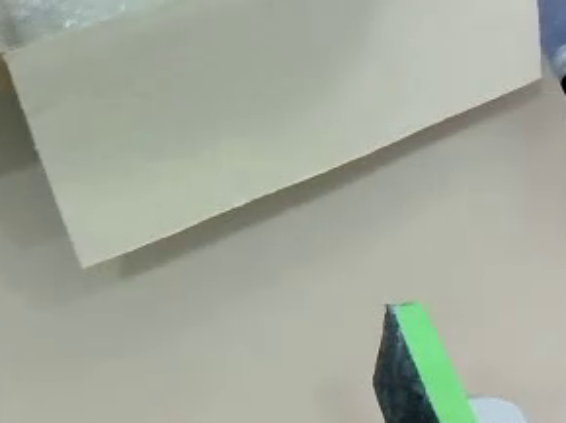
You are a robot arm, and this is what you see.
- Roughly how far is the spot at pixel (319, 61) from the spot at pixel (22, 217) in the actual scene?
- 8.1 inches.
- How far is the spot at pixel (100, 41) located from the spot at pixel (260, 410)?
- 9.5 inches.
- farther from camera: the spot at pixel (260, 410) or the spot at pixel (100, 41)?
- The spot at pixel (260, 410).
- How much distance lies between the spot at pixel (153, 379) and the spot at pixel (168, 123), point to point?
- 6.2 inches.
